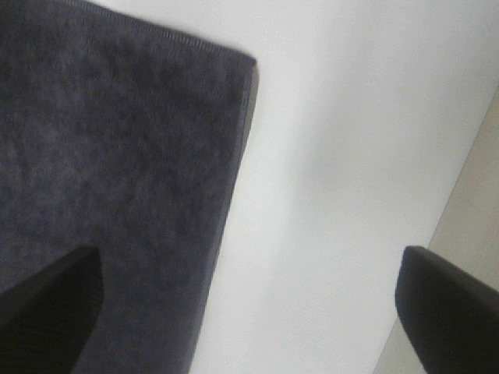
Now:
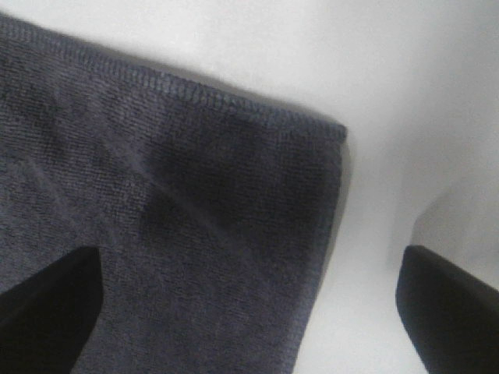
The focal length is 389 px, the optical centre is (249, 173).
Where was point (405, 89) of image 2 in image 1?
[283, 37]
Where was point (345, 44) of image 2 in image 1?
[256, 15]
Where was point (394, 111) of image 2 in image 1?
[279, 48]
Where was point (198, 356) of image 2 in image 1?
[179, 198]
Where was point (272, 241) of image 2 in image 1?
[222, 118]
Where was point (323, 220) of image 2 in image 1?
[247, 105]
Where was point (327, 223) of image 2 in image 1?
[249, 106]
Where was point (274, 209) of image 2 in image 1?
[223, 99]
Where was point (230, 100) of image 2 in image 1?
[202, 42]
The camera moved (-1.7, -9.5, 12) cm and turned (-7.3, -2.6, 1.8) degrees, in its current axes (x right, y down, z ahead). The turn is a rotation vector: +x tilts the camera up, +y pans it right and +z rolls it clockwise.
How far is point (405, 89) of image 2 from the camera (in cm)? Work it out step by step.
Same point in image 1: (283, 37)
Lens distortion: small
With the camera's turn undone = (283, 37) rotated by (7.3, 2.6, -1.8) degrees = (298, -24)
Shift in y = -24 − 89 = -113 px
Pixels from centre = -24 − 173 = -197 px
Depth = (focal length × move down − pixels from centre × move ahead) / shift = (389 × (-9.5) − (-197) × 12) / (-113) = (-3695.5 − (-2364)) / (-113) = -1331.5 / (-113) = 11.8 cm
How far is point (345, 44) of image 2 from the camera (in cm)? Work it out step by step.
Same point in image 1: (256, 15)
Lens distortion: small
With the camera's turn undone = (256, 15) rotated by (7.3, 2.6, -1.8) degrees = (269, -47)
Shift in y = -47 − 44 = -91 px
Pixels from centre = -47 − 173 = -220 px
Depth = (focal length × move down − pixels from centre × move ahead) / shift = (389 × (-9.5) − (-220) × 12) / (-91) = (-3695.5 − (-2640)) / (-91) = -1055.5 / (-91) = 11.6 cm
